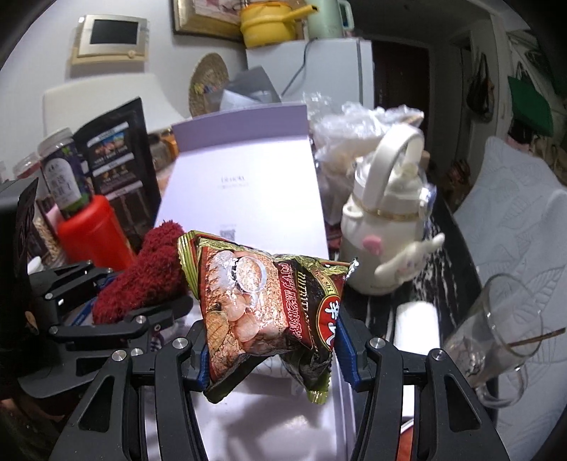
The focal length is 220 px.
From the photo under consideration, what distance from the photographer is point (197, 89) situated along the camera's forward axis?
0.42m

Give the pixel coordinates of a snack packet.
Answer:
(262,305)

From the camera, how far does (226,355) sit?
0.230ft

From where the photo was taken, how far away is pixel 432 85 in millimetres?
2009

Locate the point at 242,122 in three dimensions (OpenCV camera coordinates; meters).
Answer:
(-0.056, -0.187, 0.301)

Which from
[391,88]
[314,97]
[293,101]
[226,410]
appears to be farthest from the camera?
[391,88]

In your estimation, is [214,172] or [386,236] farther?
[214,172]

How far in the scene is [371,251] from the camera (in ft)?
0.65

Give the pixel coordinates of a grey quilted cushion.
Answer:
(525, 220)

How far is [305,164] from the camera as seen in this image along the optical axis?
287 mm

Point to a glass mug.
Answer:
(496, 337)

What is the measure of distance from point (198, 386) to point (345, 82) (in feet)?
3.00

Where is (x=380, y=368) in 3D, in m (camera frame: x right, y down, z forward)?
(0.035, 0.044, 0.061)

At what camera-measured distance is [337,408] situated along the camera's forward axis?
0.489 feet

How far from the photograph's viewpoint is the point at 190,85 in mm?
382

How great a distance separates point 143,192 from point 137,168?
0.138 feet

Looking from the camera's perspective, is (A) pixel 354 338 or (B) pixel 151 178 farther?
(B) pixel 151 178

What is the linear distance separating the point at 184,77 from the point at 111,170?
500 millimetres

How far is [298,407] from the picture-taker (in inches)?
6.34

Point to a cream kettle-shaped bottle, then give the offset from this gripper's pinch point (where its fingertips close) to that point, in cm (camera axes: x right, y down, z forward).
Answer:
(386, 220), offset (9.9, -5.7, 5.6)

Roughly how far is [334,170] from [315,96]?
1.107 ft
